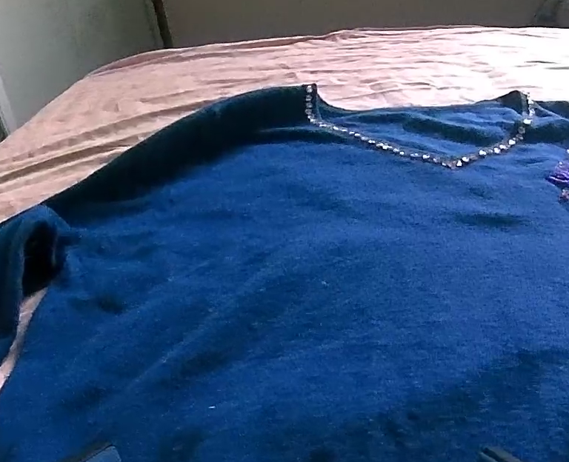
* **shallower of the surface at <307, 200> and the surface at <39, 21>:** surface at <307, 200>
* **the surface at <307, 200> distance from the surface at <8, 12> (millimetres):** 930
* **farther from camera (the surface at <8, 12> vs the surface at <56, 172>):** surface at <8, 12>
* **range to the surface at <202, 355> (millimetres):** 200
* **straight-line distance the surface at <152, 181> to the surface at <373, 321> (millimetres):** 193
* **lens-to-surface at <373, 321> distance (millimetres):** 203
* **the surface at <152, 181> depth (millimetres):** 341
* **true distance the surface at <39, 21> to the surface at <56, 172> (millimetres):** 792
